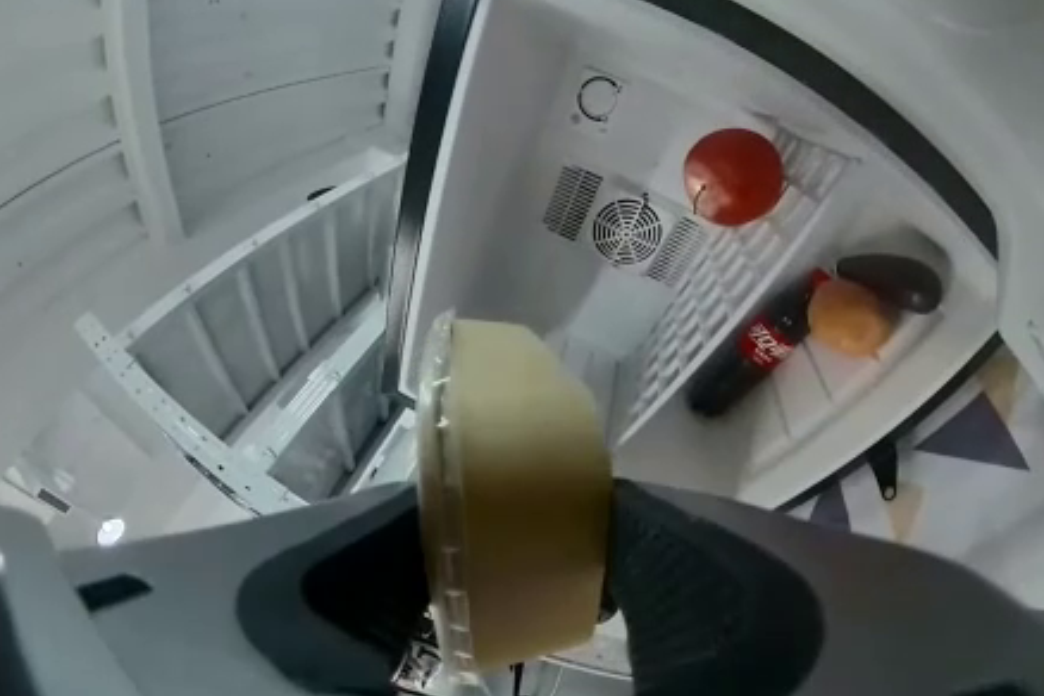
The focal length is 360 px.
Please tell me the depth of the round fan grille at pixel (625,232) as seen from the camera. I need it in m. 0.402 m
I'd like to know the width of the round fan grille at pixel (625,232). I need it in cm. 7.8 cm
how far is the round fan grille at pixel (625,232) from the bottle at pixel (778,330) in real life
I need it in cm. 21.1 cm
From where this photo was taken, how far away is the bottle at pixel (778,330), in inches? 14.3 in
